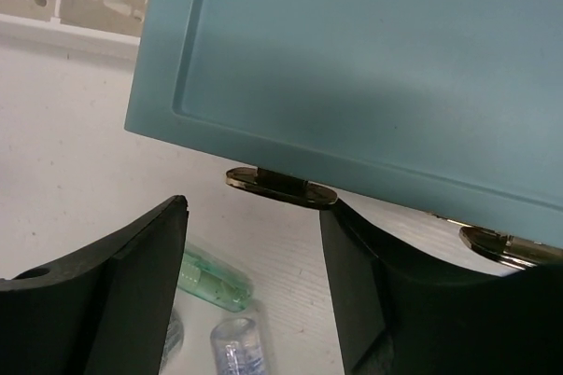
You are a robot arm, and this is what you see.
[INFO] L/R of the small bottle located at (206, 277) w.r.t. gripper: Left.
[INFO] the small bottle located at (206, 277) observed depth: 251 mm.
